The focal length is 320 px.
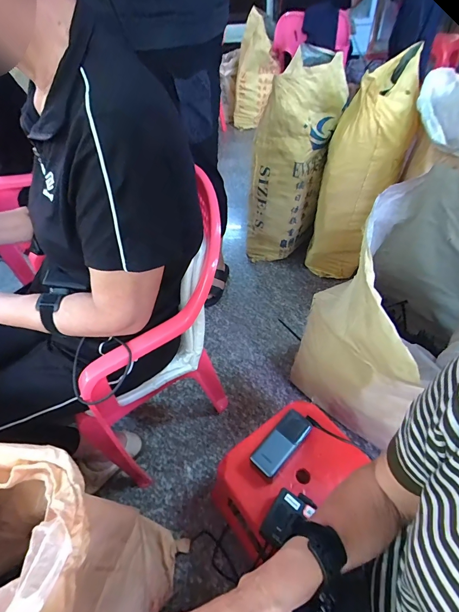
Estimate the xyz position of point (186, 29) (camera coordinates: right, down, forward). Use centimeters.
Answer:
(-10.3, -66.2, 76.7)

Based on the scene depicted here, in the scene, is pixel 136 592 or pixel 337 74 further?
pixel 337 74

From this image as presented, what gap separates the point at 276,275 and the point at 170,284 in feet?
2.760

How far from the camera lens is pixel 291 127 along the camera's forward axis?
1.001 metres

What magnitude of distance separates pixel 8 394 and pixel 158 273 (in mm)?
372

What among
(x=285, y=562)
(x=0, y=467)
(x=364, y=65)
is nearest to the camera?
(x=285, y=562)

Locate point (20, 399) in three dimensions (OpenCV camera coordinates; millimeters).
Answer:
(-369, 166, 566)

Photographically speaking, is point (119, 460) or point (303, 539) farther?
point (119, 460)

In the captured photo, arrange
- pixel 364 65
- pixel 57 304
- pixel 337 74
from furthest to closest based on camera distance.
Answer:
pixel 364 65 → pixel 337 74 → pixel 57 304

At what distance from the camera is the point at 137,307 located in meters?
0.489

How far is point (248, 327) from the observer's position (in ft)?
3.828

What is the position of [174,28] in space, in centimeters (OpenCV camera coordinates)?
(-12.7, -64.5, 74.5)

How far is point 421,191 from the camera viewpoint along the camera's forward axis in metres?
0.628

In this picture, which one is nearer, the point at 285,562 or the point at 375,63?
the point at 285,562

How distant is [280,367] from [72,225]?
79.3 cm

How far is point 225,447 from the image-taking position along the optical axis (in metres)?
0.892

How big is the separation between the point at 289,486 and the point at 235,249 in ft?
3.530

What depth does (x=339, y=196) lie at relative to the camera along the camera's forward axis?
1046 mm

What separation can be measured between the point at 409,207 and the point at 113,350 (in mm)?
635

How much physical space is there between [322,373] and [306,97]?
31.09 inches

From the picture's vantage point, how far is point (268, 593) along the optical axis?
0.813 ft

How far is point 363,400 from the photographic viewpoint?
69.5 centimetres

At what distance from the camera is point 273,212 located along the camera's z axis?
124.5 centimetres
